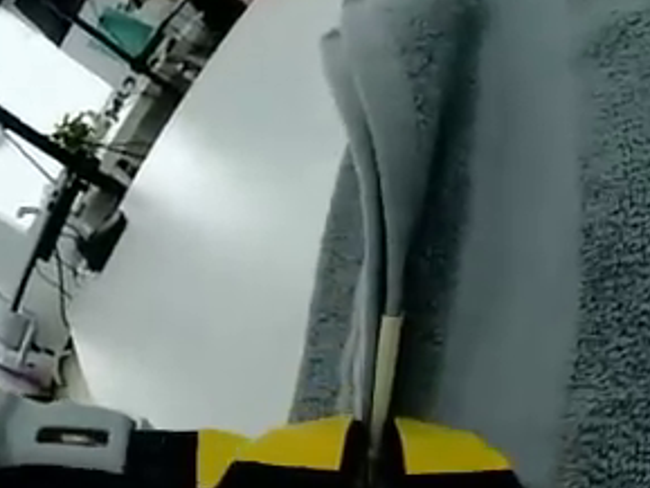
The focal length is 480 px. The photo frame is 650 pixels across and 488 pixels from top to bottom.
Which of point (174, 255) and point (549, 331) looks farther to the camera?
point (174, 255)

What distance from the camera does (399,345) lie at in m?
0.137

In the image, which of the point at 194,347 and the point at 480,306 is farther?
the point at 194,347

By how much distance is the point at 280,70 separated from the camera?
1.423 ft

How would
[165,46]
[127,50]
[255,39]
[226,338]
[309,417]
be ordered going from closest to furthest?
1. [309,417]
2. [226,338]
3. [255,39]
4. [127,50]
5. [165,46]

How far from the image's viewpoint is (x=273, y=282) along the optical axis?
240 mm

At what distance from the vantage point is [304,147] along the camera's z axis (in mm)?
296

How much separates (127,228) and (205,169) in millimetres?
237

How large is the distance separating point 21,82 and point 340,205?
407.8 cm

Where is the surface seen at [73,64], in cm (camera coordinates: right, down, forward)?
(-213.4, -143.0, 335.8)

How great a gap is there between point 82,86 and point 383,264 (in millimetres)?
4071

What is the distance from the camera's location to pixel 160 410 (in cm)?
26.9

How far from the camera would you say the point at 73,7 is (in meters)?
1.503

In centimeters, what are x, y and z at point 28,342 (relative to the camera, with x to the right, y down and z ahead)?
(-223.9, 79.4, 303.7)

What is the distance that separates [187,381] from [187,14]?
2.147m

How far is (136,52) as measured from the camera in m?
1.677

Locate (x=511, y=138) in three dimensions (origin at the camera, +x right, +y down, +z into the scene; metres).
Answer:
(0.060, -0.034, 0.143)

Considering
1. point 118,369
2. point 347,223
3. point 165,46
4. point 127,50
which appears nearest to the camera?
point 347,223

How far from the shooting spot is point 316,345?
18.2 cm

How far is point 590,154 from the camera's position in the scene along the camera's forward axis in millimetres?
118

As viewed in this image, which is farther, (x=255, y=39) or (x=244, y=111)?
(x=255, y=39)

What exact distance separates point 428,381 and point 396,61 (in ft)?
0.334

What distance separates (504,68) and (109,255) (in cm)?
59.1
